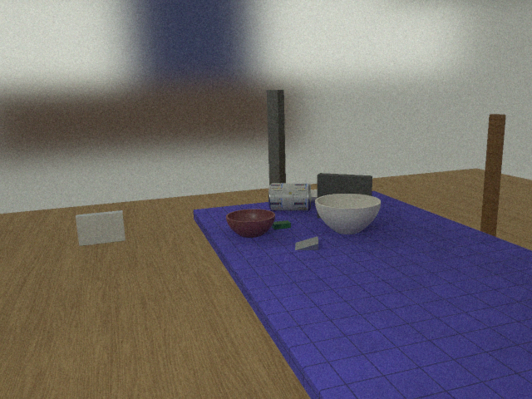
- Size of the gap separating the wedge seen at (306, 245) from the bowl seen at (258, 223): 3 inches
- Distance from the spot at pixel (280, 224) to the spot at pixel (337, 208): 6 inches
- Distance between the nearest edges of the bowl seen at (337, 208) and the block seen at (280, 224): 3 inches
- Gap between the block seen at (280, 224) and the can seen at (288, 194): 4 inches
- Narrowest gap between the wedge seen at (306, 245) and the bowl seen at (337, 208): 2 inches
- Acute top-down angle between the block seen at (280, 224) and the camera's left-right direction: 15°
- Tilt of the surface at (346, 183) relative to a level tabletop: 90°
